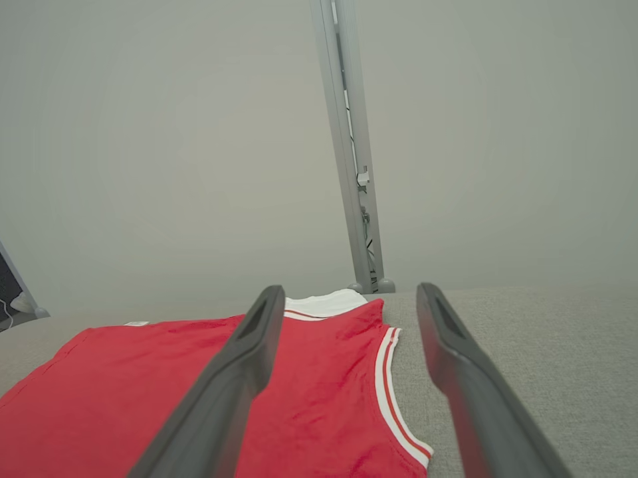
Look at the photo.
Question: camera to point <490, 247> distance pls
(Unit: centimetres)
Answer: 69.0 cm.

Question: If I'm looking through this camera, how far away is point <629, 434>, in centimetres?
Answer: 20.7 cm.

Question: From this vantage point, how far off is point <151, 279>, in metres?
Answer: 0.903 m.

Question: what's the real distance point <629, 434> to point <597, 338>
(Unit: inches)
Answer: 4.7 in.

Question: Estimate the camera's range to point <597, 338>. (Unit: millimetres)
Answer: 303 mm.

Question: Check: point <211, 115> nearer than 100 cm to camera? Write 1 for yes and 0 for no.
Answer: 1

